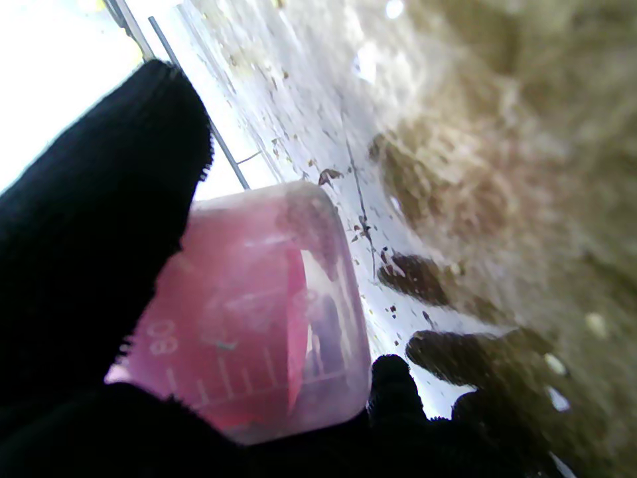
Depth comparison between the point at (307,34) and the point at (117,72): which is farther? Answer in a sentence.
Of the point at (307,34) and the point at (117,72), the one farther from the camera is the point at (117,72).
Between the point at (537,50) and the point at (416,89), how far is it in cm? Round it. Answer in a sentence.
The straight-line distance between the point at (416,89) and the point at (537,50) is 2 centimeters.
Which would the camera see as farther away: the point at (537,50) or the point at (271,34)? Answer in a sentence.
When the point at (537,50) and the point at (271,34) are compared by camera distance, the farther is the point at (271,34).
I'm trying to figure out if the point at (28,47) or the point at (403,113) is closer to the camera. Which? Answer in a sentence.
Of the point at (28,47) and the point at (403,113), the one in front from the camera's view is the point at (403,113).
how far the point at (403,113) from the point at (271,34)
Report lengths in cm. Round it. Answer in a sentence.
Measured point to point, the point at (403,113) and the point at (271,34) are 6 centimeters apart.
